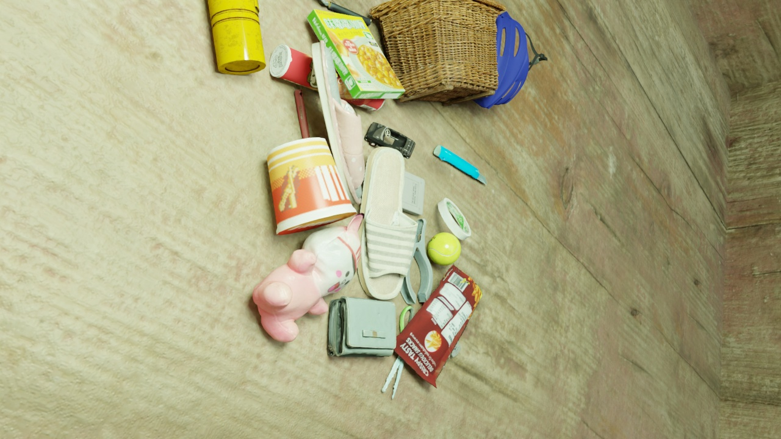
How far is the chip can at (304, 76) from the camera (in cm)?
95.2
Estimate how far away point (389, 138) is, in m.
1.012
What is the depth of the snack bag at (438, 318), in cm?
105.8
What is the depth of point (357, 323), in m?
0.919
